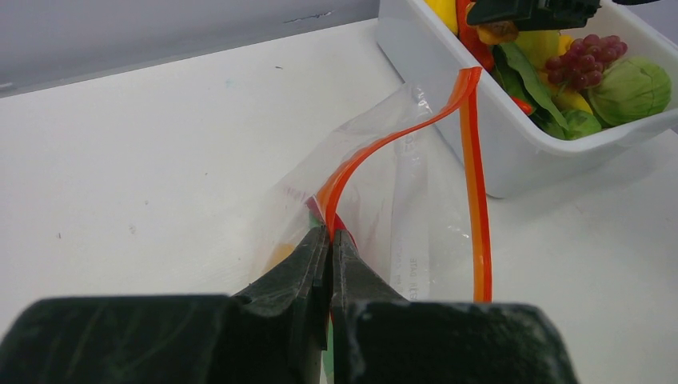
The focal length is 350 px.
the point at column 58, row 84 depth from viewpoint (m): 0.484
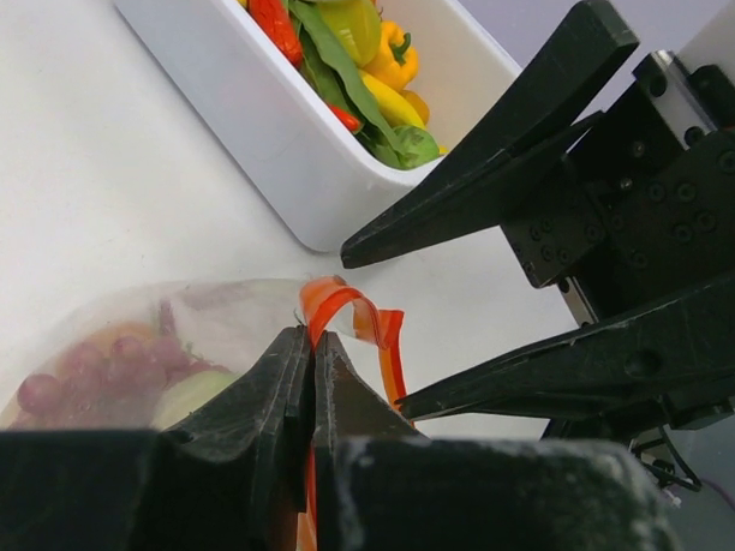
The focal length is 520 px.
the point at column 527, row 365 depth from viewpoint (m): 0.172
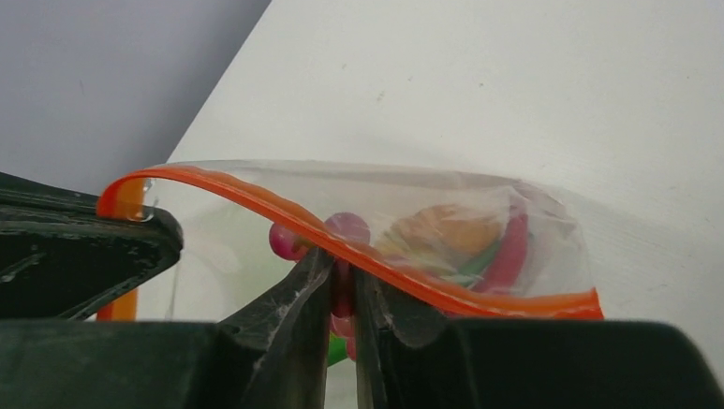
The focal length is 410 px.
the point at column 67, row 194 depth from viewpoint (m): 0.128
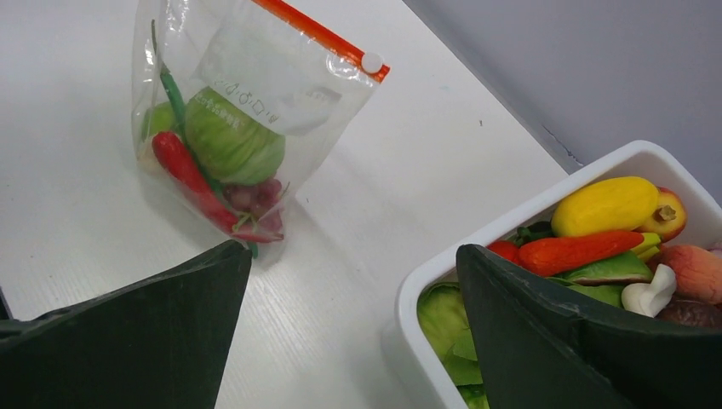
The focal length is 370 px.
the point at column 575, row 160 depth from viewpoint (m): 0.620
